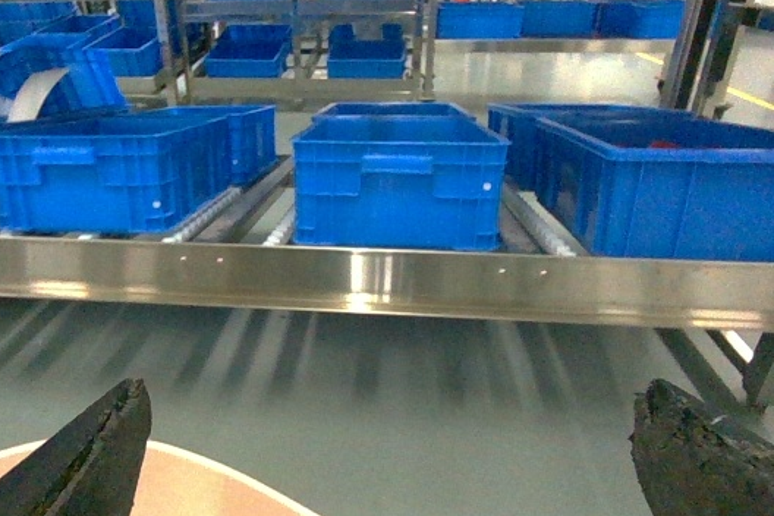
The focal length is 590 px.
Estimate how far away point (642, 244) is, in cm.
82.3
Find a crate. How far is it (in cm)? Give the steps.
Pixel: (381, 181)
Edges: (295, 177), (500, 185)
Size in pixels = √((500 - 295)² + (185 - 177)²) = 205 px
Physical size ≈ 30.3 cm
Distance from the camera = focal length · physical size / size in pixels = 590 · 30.3 / 205 = 87.2 cm
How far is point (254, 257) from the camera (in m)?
0.84
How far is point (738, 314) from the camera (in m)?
0.81
